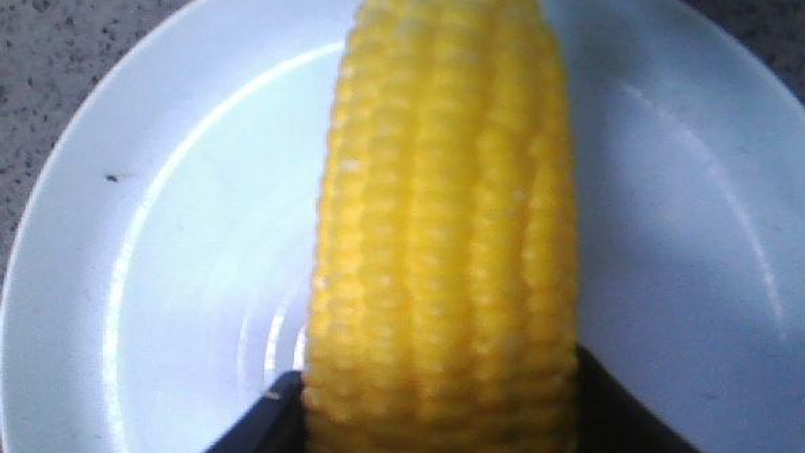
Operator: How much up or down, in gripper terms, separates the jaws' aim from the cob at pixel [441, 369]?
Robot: Up: 0.019 m
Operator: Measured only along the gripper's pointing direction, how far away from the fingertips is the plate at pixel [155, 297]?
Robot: About 0.047 m
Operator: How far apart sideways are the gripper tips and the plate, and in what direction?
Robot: Left: 0.069 m
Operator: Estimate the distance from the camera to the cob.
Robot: About 0.095 m
